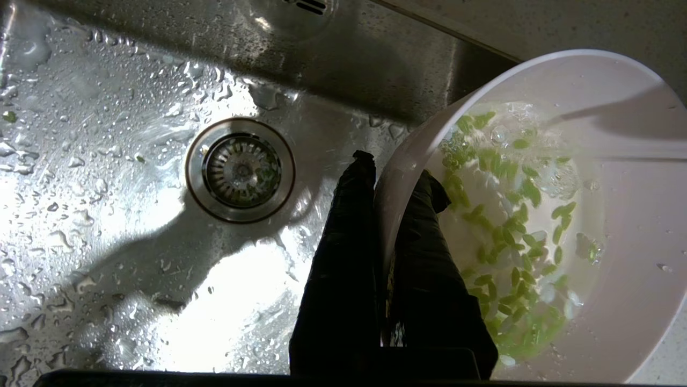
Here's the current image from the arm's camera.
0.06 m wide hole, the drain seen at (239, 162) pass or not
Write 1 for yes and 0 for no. 0
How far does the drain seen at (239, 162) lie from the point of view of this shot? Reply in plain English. I'd say 0.42 m.
